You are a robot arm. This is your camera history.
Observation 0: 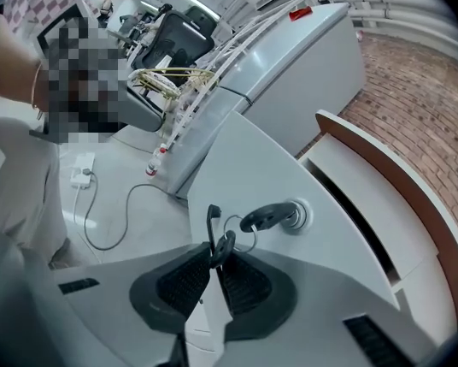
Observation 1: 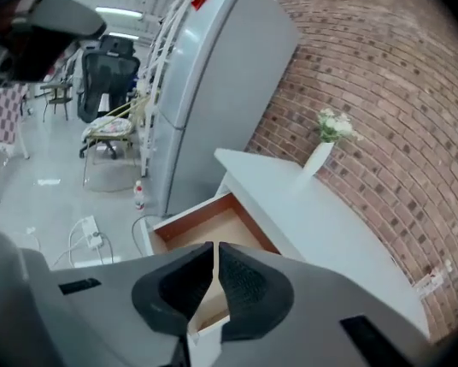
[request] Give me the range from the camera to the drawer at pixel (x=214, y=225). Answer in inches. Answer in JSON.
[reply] {"estimate_in": 18.0}
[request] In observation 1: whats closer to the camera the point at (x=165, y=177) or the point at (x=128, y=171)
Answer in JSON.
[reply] {"estimate": "point at (x=165, y=177)"}
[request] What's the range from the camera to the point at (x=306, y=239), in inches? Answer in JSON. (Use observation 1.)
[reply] {"estimate_in": 8.1}
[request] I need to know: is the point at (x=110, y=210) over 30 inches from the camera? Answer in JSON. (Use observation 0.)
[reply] {"estimate": false}
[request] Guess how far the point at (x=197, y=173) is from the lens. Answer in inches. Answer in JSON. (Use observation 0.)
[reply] {"estimate_in": 26.7}
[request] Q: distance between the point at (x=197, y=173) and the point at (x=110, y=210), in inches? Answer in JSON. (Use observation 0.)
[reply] {"estimate_in": 18.3}
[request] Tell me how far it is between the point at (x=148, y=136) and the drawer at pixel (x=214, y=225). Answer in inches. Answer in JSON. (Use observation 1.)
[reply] {"estimate_in": 37.4}
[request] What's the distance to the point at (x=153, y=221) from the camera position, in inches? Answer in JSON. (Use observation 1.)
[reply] {"estimate_in": 32.7}
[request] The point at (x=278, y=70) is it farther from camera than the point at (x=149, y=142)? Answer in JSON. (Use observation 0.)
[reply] {"estimate": false}
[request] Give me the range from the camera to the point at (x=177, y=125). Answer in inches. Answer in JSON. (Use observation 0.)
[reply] {"estimate_in": 37.3}
